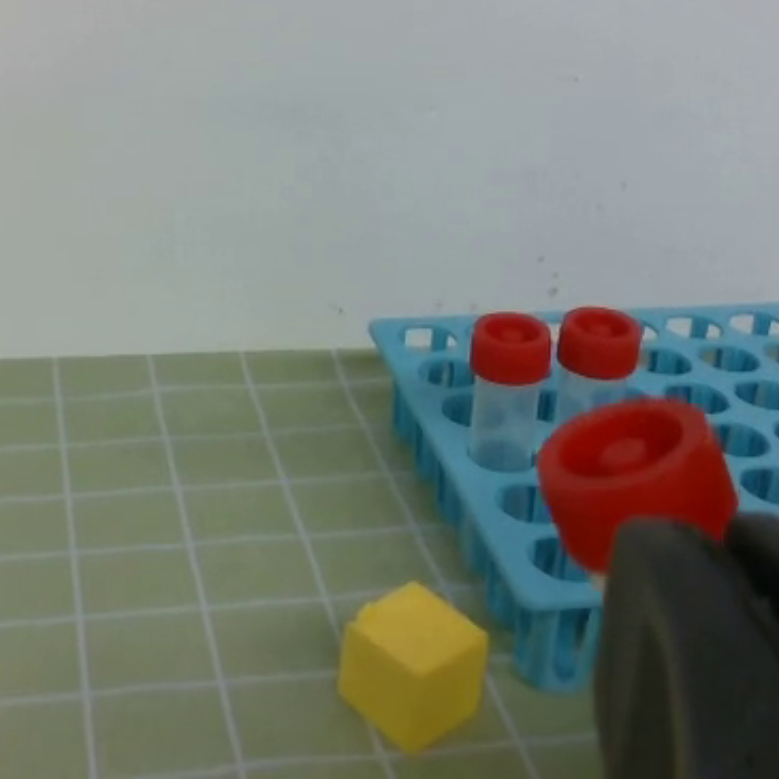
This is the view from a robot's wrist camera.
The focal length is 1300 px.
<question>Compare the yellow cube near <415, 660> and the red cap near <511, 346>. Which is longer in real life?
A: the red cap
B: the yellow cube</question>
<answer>B: the yellow cube</answer>
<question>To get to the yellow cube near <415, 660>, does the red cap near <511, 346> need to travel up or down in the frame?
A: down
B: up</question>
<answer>A: down</answer>
